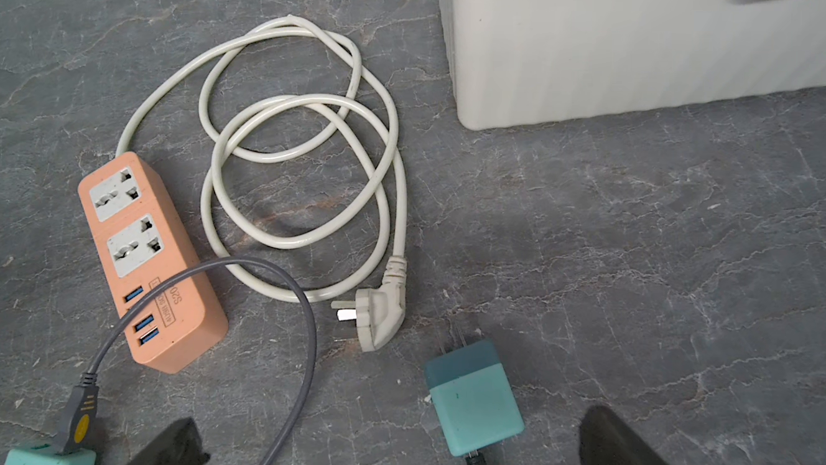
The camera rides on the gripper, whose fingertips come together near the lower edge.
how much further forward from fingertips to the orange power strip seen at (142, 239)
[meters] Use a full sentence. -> The remaining forward travel before the fingers are even with the orange power strip seen at (142, 239) is 0.189 m.
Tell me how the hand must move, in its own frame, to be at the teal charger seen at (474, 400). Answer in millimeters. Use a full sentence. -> The hand-frame displacement from the fingertips to the teal charger seen at (474, 400) is 47 mm to the right, 93 mm down and 95 mm forward.
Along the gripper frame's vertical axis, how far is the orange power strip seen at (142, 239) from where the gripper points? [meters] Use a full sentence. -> The up/down move of the end effector in its own frame that lines it up with the orange power strip seen at (142, 239) is 0.057 m down.
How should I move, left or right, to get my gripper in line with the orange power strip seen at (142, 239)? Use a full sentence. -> Relative to the gripper, the orange power strip seen at (142, 239) is on the left.
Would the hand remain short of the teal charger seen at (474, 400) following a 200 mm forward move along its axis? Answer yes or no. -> no
